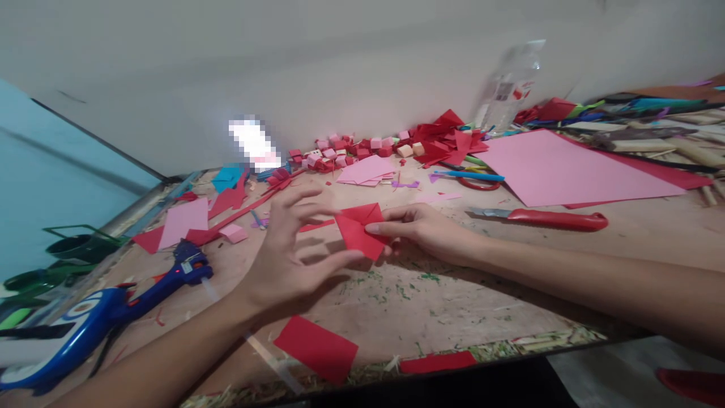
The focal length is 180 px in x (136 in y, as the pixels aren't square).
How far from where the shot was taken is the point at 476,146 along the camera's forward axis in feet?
1.412

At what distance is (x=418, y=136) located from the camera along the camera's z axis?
1.588ft

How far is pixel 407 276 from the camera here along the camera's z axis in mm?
227

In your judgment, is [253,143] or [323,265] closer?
[323,265]

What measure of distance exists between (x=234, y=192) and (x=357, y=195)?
310 mm

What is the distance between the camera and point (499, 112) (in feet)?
1.431

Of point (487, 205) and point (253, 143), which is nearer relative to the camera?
point (487, 205)

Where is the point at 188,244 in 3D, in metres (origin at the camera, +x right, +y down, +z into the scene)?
(-0.290, 0.089, 0.298)

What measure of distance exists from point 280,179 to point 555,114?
2.427ft

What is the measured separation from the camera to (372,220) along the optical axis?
22.6cm

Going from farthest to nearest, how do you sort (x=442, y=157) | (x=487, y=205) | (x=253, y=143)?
1. (x=253, y=143)
2. (x=442, y=157)
3. (x=487, y=205)

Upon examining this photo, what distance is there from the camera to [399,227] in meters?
0.200

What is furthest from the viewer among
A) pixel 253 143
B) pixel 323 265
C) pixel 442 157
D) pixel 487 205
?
pixel 253 143

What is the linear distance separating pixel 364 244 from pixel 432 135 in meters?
0.438

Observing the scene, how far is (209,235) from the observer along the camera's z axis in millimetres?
321

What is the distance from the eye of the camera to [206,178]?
537 mm

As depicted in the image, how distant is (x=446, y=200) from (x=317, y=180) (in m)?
0.291

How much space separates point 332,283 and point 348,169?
0.333 metres

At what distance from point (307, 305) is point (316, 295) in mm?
16

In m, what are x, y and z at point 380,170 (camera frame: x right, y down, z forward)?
(0.045, -0.106, 0.421)

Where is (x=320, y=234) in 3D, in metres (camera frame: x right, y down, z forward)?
(-0.069, 0.067, 0.300)

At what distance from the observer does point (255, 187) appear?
447mm
